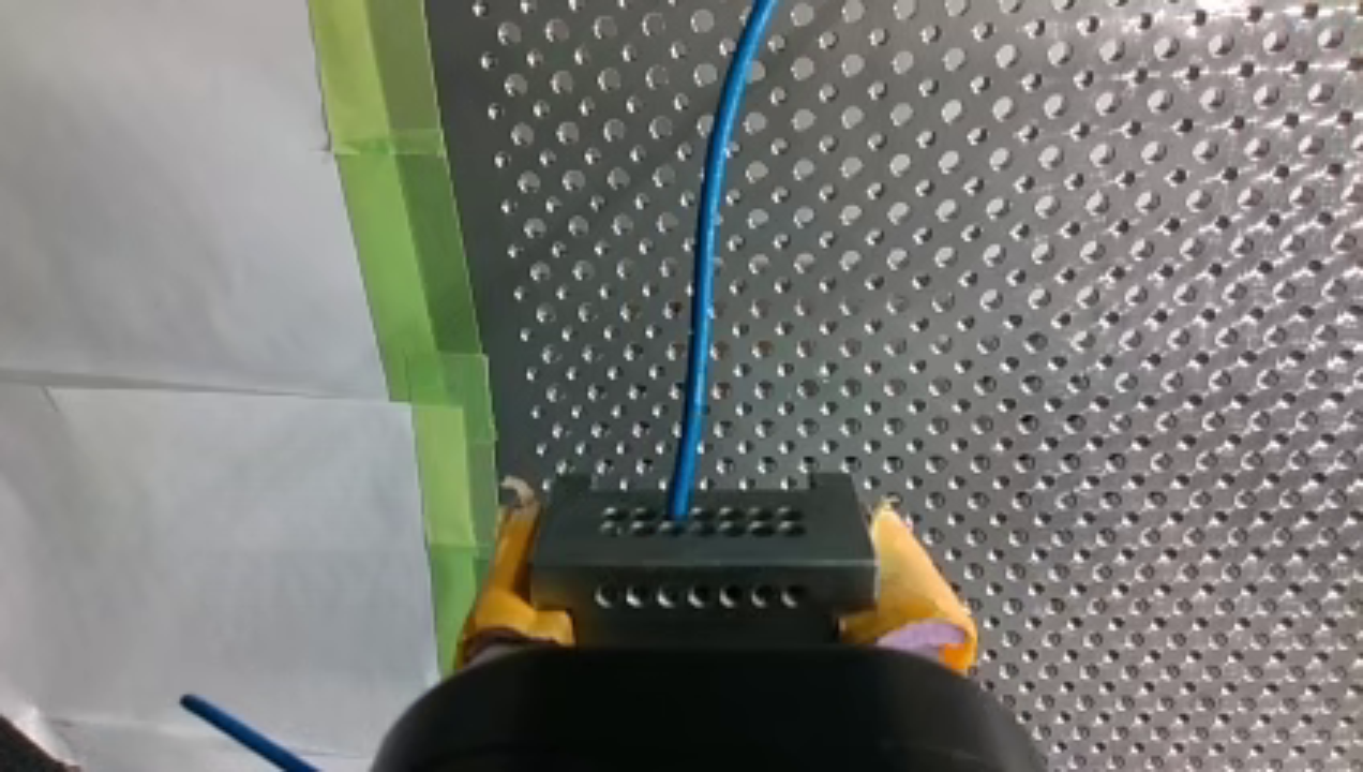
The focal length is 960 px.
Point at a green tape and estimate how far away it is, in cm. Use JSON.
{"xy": [390, 136], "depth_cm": 42.3}
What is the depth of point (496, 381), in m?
0.466
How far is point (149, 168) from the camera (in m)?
0.443
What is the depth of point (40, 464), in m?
0.524
